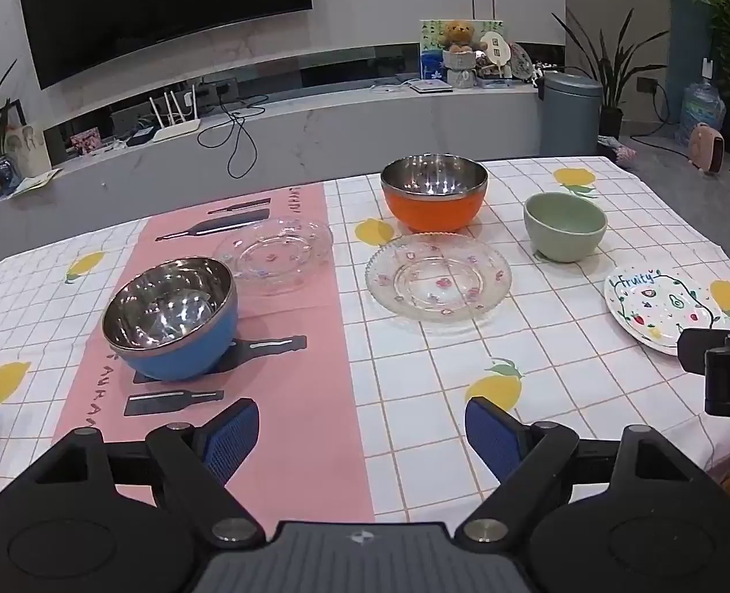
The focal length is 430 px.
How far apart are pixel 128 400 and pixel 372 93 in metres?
1.613

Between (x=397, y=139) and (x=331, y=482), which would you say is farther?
(x=397, y=139)

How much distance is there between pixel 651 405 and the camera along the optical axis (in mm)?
295

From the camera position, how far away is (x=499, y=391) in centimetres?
33.3

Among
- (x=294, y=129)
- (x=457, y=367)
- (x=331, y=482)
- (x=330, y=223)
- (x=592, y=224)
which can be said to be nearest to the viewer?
(x=331, y=482)

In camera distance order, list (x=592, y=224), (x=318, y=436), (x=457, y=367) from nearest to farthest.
(x=318, y=436) → (x=457, y=367) → (x=592, y=224)

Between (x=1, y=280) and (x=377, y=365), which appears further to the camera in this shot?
(x=1, y=280)

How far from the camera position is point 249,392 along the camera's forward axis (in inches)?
14.06

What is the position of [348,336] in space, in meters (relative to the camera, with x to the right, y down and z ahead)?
(-0.016, 0.037, 0.402)

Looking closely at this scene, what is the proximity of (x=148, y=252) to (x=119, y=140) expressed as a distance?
145.6 cm

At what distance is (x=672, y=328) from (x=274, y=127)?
1.525 meters

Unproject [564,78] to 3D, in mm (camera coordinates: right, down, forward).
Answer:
(805, -883, 1432)

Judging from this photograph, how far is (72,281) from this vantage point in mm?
541

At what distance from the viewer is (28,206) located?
1.473m

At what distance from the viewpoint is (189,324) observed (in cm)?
37.9

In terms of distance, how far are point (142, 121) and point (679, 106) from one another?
2.945m

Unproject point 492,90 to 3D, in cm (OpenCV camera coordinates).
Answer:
(53.1, -86.2, 158.7)

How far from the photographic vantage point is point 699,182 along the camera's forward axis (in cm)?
155.4

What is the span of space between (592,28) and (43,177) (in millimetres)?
2707

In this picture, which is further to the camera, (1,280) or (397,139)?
(397,139)

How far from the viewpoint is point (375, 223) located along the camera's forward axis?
56.3cm

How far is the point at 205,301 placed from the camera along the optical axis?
0.390 metres

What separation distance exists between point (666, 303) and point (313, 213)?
1.545ft
